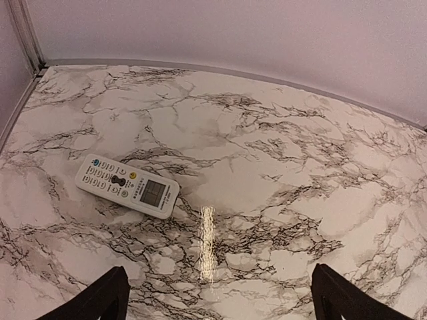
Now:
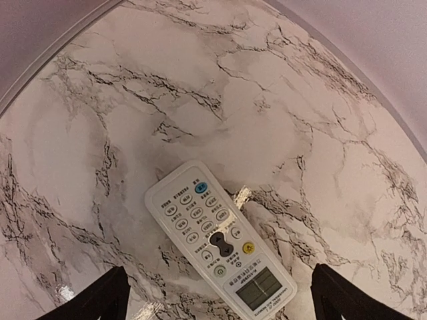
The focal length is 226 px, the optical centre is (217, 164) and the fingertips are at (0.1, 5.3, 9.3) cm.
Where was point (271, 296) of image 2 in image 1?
[163, 194]
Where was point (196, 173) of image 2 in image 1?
[91, 157]
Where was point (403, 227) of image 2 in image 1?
[256, 122]
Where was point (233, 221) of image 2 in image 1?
[118, 167]
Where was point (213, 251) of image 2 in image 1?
[115, 186]
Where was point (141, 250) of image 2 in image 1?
[87, 216]
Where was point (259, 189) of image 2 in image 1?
[131, 153]
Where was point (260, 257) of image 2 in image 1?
[142, 176]
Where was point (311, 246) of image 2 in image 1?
[180, 163]
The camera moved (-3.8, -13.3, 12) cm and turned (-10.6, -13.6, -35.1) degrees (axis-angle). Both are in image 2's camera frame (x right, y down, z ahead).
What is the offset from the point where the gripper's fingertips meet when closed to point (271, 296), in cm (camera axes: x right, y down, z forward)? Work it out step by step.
In image 1: (163, 194)
Lens distortion: too large to triangulate
Estimated depth ≈ 14.4 cm
Right of the camera ≈ 4.0 cm
Down from the camera ≈ 9.8 cm
From the fingertips = (right, down, depth) - fingertips = (4.0, 9.8, 14.4) - (0.1, 5.3, 9.3) = (3.9, 4.5, 5.1) cm
Is that point where the fingertips would close? no
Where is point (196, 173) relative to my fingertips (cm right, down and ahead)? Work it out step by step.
In image 1: (91, 157)
Lens distortion: too large to triangulate
Estimated depth ≈ 15.1 cm
Right of the camera = (x - centre x) * depth / focal length = (196 - 217) * 15.1 / 226 = -1.4 cm
Down from the camera = (y - centre y) * depth / focal length = (173 - 164) * 15.1 / 226 = 0.6 cm
From the fingertips = (right, down, depth) - fingertips = (-1.4, 0.6, 15.1) - (0.1, 5.3, 9.3) = (-1.5, -4.7, 5.8) cm
Is that point where the fingertips would close? no
